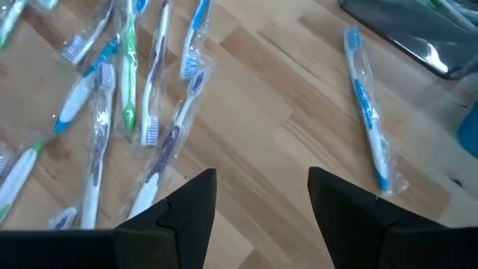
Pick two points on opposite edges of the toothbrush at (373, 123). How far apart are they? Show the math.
True size: about 18.1 cm
Opposite edges: (349, 27), (389, 186)
Size in the image = sqrt((389 - 349)^2 + (186 - 27)^2) = 164 px
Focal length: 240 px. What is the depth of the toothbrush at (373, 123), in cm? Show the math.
Depth = focal length * true size / size in the image = 240 * 18.1 / 164 = 26.5 cm
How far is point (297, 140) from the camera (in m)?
0.24
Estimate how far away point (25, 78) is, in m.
0.25
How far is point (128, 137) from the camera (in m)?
0.23
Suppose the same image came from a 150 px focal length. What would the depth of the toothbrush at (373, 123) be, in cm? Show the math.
Depth = focal length * true size / size in the image = 150 * 18.1 / 164 = 16.6 cm
